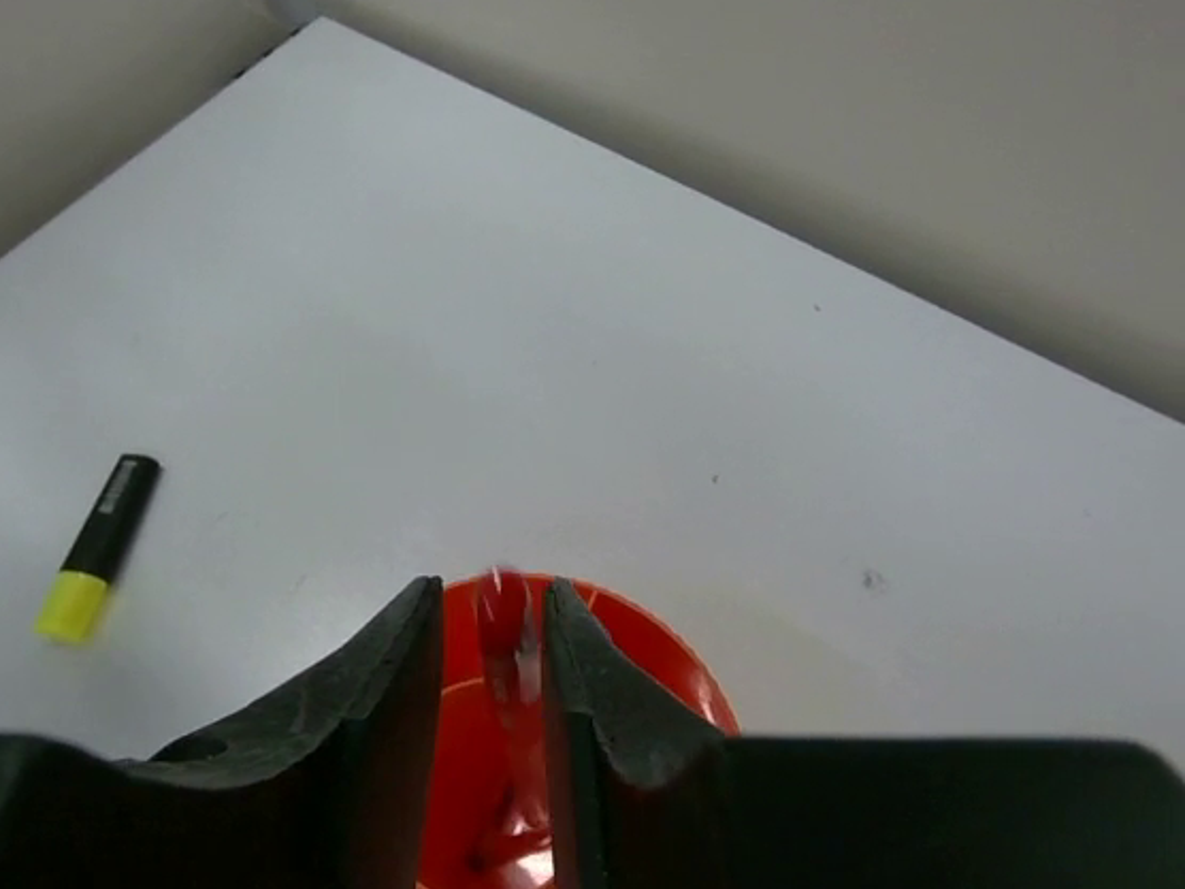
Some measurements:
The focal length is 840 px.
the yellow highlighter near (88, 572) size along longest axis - 10.4 cm
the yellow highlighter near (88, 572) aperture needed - 2.7 cm
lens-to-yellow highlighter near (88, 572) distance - 42.1 cm
